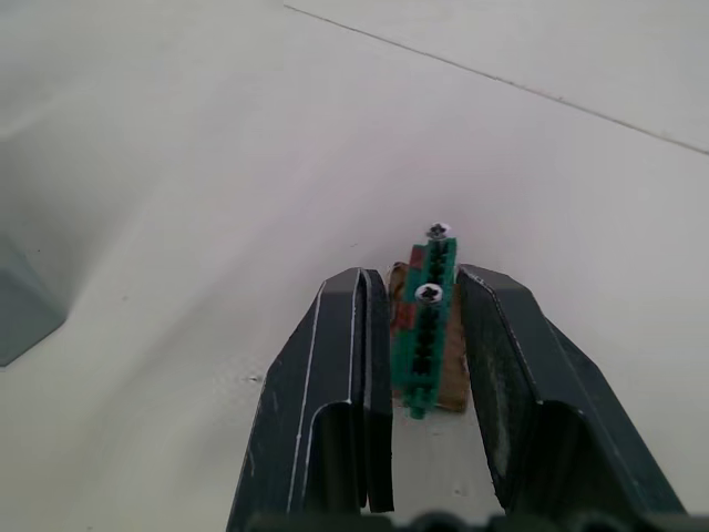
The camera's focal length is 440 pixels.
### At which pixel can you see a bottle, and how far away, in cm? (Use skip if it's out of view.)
skip

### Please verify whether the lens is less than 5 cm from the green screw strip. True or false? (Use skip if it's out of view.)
False

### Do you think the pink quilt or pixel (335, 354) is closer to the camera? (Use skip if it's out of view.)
skip

